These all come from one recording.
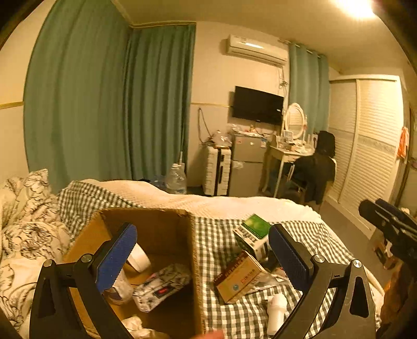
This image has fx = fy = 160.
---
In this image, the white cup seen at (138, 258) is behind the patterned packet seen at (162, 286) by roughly 5.8 cm.
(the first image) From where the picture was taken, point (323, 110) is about 187.9 cm away.
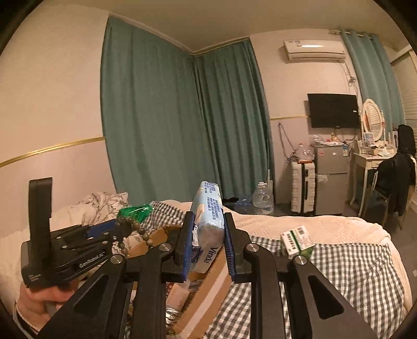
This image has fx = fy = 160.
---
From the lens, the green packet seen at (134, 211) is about 21.9 cm away.
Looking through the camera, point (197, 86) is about 214.3 cm away.
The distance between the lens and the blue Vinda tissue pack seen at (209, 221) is 9.4 cm.
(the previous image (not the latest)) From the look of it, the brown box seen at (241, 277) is 27.2 cm from the camera.
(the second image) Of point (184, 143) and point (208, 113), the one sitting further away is point (208, 113).
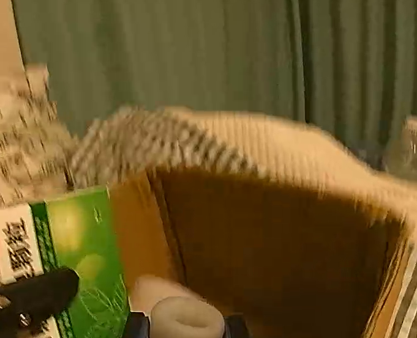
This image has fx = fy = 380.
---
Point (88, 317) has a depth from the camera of 13.0 cm.
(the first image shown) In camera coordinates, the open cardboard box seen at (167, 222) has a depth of 33.3 cm.
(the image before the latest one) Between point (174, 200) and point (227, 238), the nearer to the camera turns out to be point (227, 238).
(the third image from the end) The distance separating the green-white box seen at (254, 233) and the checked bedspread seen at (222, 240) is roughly 13.6 cm.
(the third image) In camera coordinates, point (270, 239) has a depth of 26.8 cm.
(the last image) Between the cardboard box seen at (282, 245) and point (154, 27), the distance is 117.7 cm.
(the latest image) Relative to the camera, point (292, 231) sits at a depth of 25.4 cm.
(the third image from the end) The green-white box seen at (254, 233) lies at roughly 34.7 cm from the camera.
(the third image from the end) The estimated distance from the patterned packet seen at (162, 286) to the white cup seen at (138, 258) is 9.0 cm.
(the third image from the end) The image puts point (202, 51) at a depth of 166.3 cm.
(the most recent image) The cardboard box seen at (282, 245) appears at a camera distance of 26.3 cm.
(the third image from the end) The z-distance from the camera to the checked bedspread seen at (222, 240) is 45.3 cm.
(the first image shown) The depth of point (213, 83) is 182.9 cm.
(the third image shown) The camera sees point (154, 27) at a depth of 126.9 cm.
